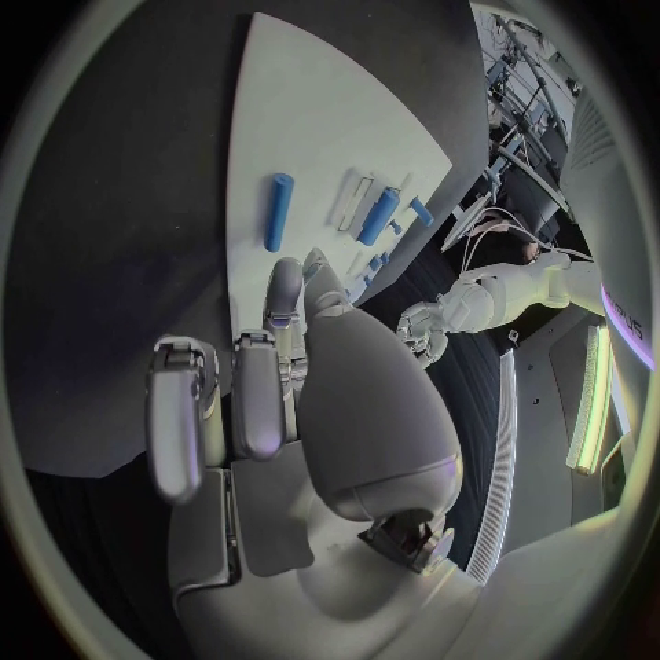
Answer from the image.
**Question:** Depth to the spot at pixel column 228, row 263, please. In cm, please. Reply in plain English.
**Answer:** Roughly 13.5 cm from the viewpoint.

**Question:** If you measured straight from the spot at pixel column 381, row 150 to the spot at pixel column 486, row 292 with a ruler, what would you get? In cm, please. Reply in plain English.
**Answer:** It's about 32.0 cm.

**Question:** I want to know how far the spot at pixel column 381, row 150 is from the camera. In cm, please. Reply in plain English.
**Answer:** 14.3 cm.

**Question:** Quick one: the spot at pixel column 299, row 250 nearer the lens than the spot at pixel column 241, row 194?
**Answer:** no

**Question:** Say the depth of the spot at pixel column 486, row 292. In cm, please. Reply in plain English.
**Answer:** I'd estimate 29.0 cm.

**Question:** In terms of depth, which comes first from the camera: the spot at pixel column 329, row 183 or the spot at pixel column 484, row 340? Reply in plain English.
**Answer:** the spot at pixel column 329, row 183

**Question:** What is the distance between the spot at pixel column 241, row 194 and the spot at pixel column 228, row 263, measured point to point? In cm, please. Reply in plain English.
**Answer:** About 5.0 cm apart.

